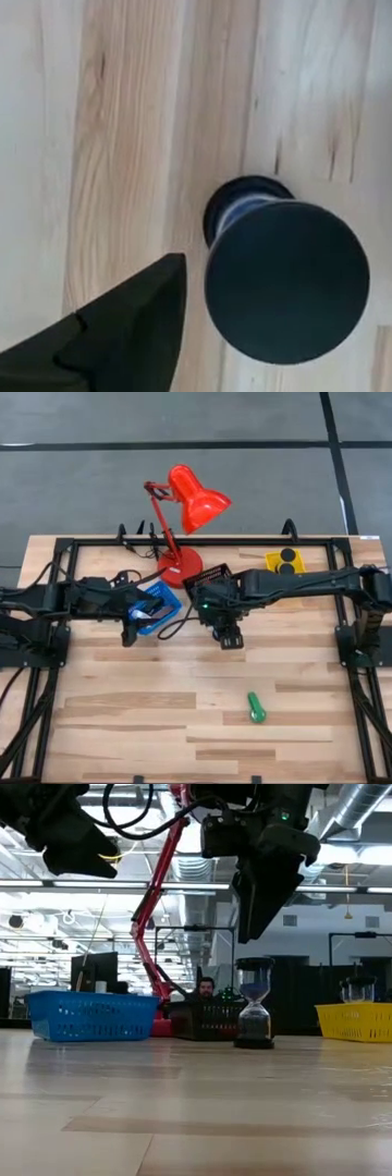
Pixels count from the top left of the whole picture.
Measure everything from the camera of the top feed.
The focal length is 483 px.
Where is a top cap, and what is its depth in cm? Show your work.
Pixel: (287, 285)
Edge pixels: (206, 282), (369, 282)
Size in pixels = 369 - 206 = 163 px
Physical size ≈ 4.5 cm
Distance = focal length · physical size / size in pixels = 483 · 4.5 / 163 = 13.3 cm
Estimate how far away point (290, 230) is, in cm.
13.0
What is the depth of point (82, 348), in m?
0.064
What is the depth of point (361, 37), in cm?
22.6
